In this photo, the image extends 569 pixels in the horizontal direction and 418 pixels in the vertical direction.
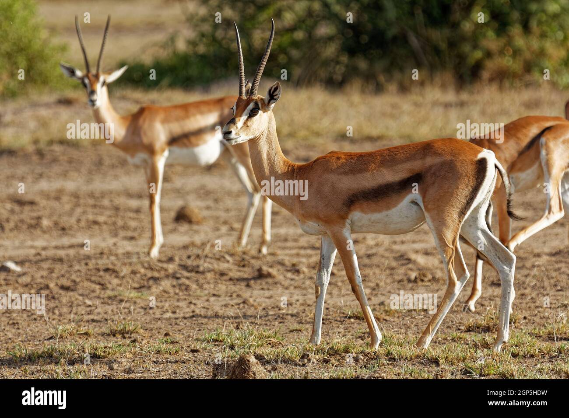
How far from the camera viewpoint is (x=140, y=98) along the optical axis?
1500cm

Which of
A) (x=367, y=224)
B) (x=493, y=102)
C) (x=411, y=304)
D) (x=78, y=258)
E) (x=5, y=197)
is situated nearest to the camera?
(x=367, y=224)

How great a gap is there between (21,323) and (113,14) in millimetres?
36986

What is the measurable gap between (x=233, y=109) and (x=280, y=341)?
1.88 metres

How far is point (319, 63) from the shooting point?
17.8 metres

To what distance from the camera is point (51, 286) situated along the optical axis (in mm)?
7738

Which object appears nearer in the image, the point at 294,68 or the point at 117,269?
the point at 117,269

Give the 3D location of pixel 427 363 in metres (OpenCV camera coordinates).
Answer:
(1.03, 1.12, 5.42)

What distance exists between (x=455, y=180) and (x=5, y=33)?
14.3 m

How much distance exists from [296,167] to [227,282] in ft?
7.70

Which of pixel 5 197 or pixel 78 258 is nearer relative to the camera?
pixel 78 258

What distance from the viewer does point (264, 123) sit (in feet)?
19.1

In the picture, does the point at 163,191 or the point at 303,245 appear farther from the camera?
the point at 163,191

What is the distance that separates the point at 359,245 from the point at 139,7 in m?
39.3

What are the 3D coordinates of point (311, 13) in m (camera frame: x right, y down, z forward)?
(0.64, -4.64, 17.75)

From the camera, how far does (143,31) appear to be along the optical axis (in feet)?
113

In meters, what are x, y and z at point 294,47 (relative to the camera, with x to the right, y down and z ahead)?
(0.25, -3.94, 18.25)

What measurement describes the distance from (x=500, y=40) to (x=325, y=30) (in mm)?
4148

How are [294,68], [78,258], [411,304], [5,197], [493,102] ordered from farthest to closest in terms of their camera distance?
[294,68]
[493,102]
[5,197]
[78,258]
[411,304]

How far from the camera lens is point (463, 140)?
5.55 meters

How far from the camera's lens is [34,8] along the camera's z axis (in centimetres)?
1706

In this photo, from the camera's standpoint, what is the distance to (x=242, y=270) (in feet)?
27.1

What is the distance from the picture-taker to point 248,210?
9.33 metres
